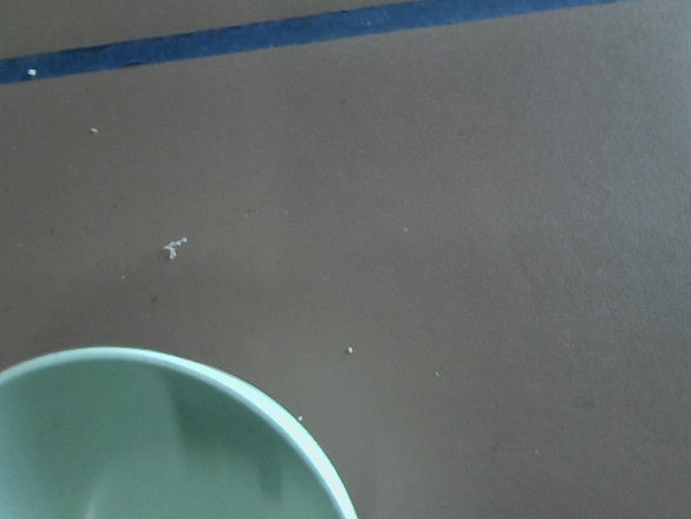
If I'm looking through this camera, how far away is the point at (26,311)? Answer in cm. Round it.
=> ~21cm
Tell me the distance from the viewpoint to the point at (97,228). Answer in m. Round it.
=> ~0.20m
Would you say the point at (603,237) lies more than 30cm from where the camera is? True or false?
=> false
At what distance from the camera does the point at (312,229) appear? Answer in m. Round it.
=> ~0.19m
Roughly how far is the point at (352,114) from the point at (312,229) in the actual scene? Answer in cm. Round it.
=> ~4cm
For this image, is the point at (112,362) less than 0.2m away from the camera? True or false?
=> true
